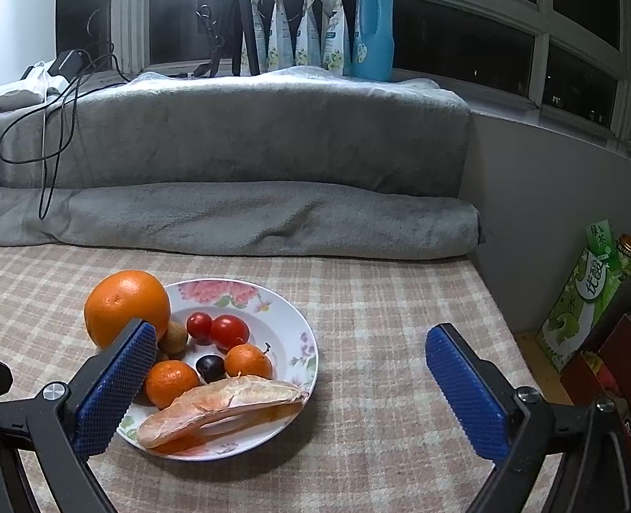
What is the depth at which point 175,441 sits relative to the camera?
0.550ft

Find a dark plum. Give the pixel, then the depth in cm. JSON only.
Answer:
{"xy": [209, 367], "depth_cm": 22.9}

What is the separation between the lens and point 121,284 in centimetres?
20.7

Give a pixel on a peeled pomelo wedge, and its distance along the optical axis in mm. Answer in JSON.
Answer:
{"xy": [224, 409], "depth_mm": 175}

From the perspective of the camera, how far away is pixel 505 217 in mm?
436

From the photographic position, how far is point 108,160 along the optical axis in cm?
36.1

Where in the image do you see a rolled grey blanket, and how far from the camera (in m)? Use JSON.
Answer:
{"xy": [224, 219], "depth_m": 0.379}

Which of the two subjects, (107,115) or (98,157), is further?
(98,157)

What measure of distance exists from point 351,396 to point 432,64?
45.71 inches

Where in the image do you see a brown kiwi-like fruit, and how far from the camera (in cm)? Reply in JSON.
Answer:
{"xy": [174, 336], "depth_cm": 24.4}

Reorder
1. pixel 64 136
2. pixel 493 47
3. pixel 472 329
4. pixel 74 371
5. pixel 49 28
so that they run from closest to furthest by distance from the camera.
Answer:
pixel 74 371
pixel 472 329
pixel 64 136
pixel 49 28
pixel 493 47

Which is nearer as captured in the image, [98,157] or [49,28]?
[98,157]

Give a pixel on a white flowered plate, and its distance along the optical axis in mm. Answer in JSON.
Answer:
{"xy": [287, 314], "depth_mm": 272}

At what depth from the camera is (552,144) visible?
1.210 ft

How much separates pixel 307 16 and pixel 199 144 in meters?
0.460

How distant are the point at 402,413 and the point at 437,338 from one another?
157 millimetres

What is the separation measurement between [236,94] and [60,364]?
343 millimetres

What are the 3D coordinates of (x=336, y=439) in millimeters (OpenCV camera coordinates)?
(17, 133, 208)

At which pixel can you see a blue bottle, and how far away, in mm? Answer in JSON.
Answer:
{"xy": [374, 19], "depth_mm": 521}

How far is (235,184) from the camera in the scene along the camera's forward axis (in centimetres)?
38.0

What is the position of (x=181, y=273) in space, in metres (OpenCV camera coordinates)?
(-0.153, 0.021, 0.351)

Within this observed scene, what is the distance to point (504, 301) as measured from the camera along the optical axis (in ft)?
1.780

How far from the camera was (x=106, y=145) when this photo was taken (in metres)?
0.348
